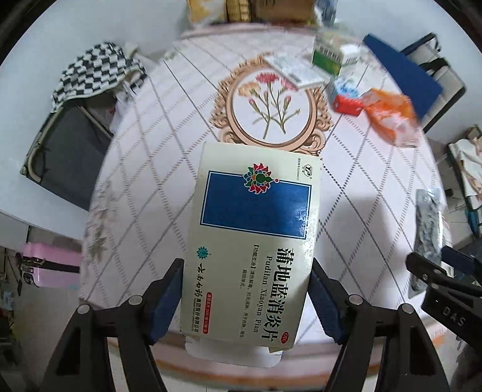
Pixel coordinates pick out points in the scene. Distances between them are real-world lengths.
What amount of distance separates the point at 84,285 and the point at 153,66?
3.259 feet

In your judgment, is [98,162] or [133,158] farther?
[98,162]

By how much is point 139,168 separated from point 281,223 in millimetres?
314

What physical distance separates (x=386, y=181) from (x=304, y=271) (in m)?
0.283

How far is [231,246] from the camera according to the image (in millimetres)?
113

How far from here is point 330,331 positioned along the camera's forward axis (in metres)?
0.067

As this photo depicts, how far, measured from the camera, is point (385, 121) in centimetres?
29.9

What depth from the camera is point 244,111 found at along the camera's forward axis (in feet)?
1.162

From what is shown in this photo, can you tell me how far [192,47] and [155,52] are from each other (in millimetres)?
523

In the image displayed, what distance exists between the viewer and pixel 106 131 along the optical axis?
841mm

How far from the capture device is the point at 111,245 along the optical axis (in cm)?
28.3

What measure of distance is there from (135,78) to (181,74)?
524 mm

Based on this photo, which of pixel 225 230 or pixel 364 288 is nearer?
pixel 225 230

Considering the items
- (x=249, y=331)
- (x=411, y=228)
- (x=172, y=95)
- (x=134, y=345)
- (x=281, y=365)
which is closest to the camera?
(x=134, y=345)

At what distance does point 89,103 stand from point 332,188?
108.4 cm

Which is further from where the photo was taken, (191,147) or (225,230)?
(191,147)

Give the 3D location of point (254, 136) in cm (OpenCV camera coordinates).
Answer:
(2.3, -10.3, 33.0)

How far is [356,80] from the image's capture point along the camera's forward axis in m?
0.382

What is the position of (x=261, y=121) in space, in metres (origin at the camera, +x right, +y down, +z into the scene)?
(0.037, -0.135, 0.341)

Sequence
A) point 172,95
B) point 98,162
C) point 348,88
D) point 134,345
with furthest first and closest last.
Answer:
point 98,162, point 172,95, point 348,88, point 134,345

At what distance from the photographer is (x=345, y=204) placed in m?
0.272

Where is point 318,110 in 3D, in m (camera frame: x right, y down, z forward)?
(0.150, -0.170, 0.343)

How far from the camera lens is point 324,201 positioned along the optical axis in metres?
0.277
